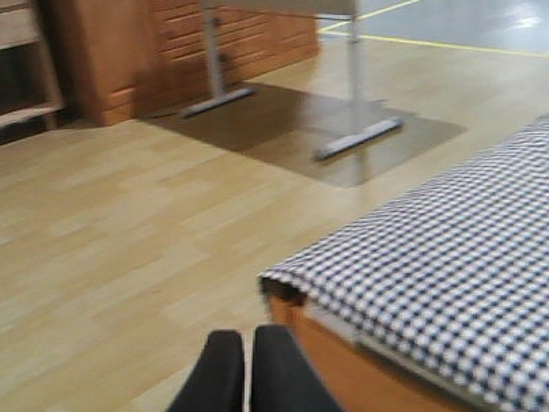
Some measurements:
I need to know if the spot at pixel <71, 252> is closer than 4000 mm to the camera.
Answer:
Yep
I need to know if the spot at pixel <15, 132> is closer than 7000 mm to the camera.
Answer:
Yep
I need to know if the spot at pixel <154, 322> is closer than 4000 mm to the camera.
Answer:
Yep
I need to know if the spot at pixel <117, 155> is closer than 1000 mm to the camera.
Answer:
Nope
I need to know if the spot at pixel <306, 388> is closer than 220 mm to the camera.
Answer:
Yep
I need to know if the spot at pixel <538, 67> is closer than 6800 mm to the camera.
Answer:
Yep
